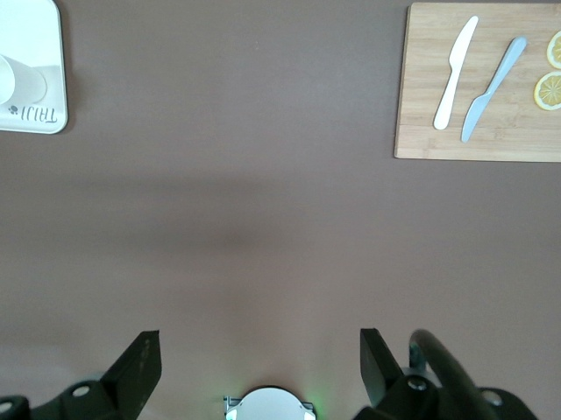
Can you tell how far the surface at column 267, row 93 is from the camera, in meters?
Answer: 0.567 meters
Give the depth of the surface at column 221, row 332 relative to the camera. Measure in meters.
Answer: 0.676 meters
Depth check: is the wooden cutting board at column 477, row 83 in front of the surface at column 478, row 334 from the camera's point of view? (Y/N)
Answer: Y
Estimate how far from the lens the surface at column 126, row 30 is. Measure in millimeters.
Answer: 548 millimeters
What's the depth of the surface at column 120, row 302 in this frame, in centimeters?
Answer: 66.5 centimeters
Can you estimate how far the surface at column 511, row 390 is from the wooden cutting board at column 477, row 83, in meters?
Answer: 0.616 meters
